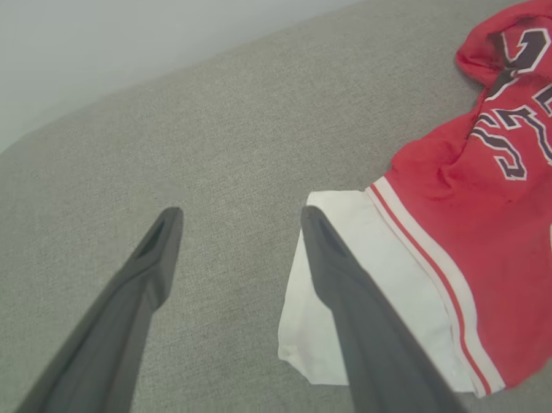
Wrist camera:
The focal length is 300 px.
In camera coordinates, the spot at pixel 65,94 has a depth of 0.53 m.
Relative to the camera, the spot at pixel 541,199 sits at a depth of 0.24 m.
The camera sees the spot at pixel 160,276 at a depth of 0.08 m.
In the real scene, the spot at pixel 160,276 and the spot at pixel 68,42 are separated by 0.57 m, point to point.
